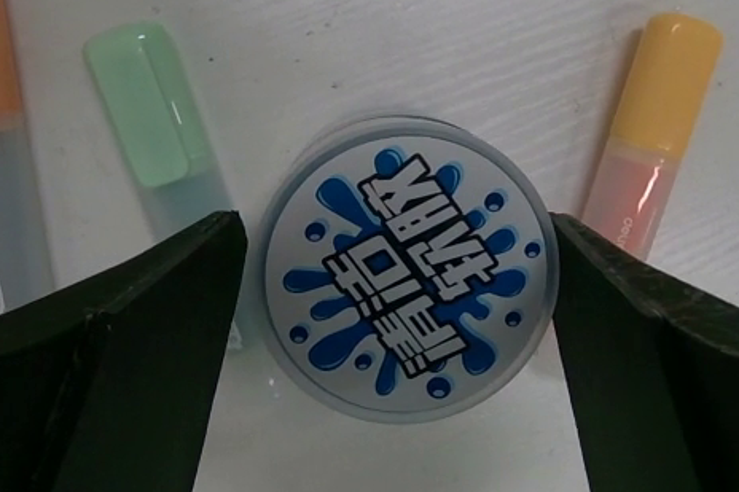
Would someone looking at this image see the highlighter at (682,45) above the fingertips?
Yes.

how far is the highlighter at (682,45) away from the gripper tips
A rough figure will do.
That's about 10 cm.

